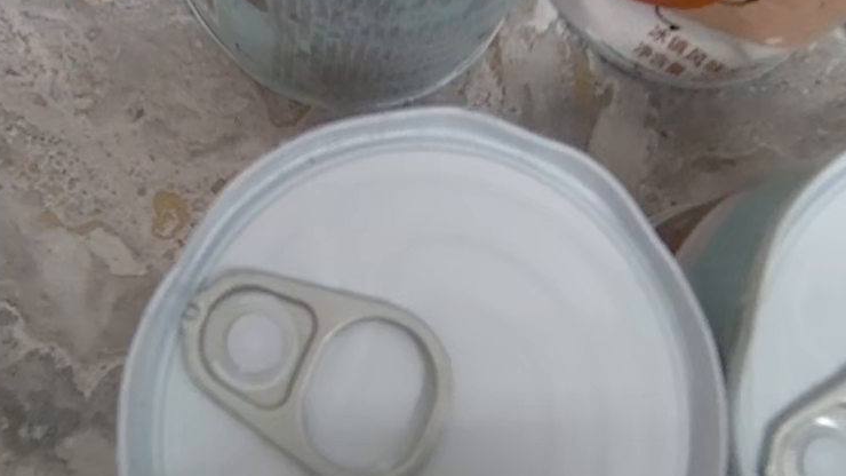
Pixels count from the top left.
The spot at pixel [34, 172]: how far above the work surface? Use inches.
0.0
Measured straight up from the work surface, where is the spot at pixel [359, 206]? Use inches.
2.4
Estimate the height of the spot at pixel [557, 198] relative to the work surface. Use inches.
2.5
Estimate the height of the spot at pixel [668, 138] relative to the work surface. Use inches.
0.0
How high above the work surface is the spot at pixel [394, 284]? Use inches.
2.4
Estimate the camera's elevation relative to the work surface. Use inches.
6.1
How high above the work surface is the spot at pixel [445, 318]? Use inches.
2.5
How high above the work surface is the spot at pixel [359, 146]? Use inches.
2.4
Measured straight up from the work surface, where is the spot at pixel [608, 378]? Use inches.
2.5
